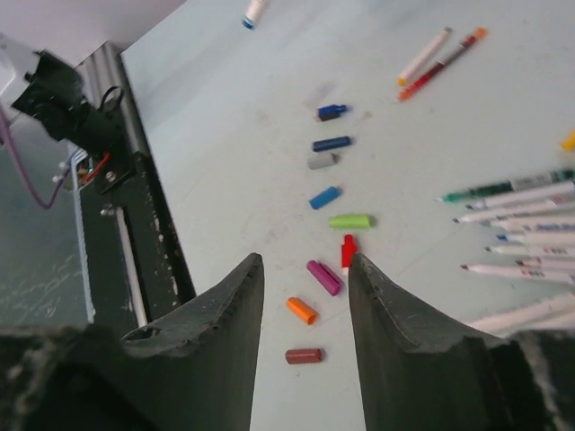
Q1. Going by depth from the camera, is point (333, 378) the nearer one relative to point (227, 249)? Reply YES or NO.
A1. YES.

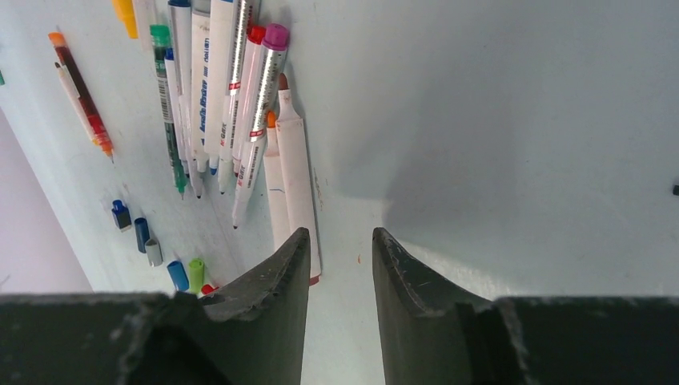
Q2. Going by depth from the camera, is point (244, 55) the nearer one relative to point (435, 102)? Reply YES or NO.
A2. NO.

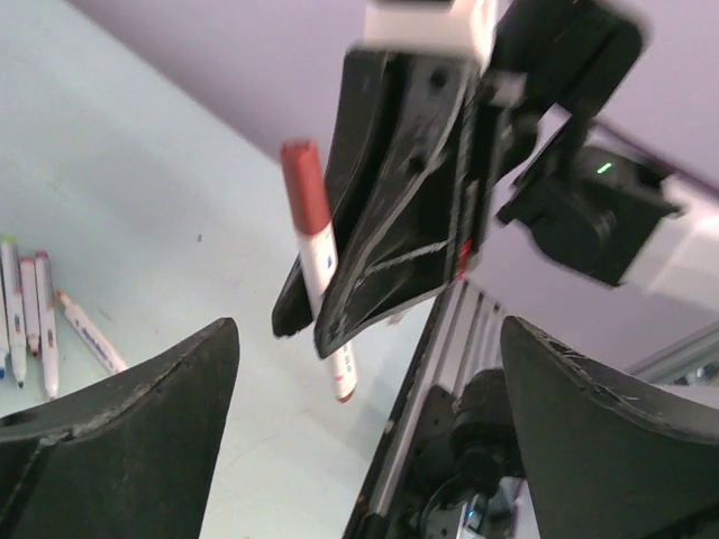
Q3. Going by depth from the camera, is point (165, 253) the nearer one relative to point (569, 341)? Reply YES or NO.
A3. YES.

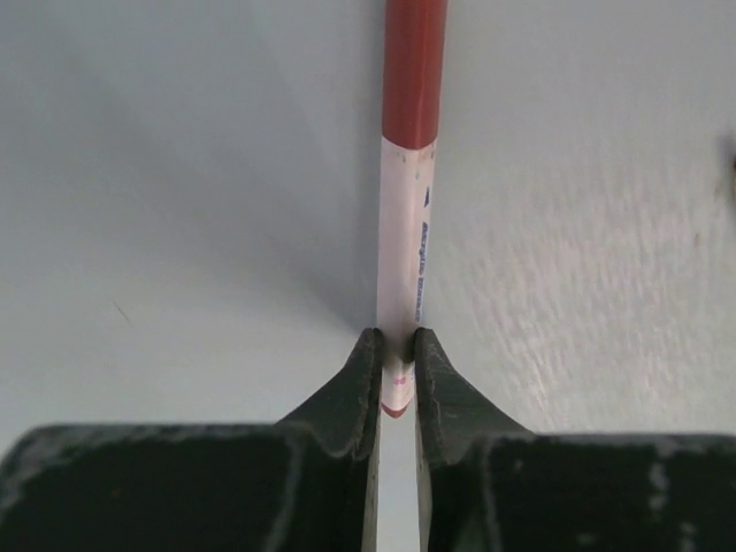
Q4. Going by depth from the camera, is point (514, 116) the nearer one relative to point (330, 300)? Reply YES or NO.
A4. YES.

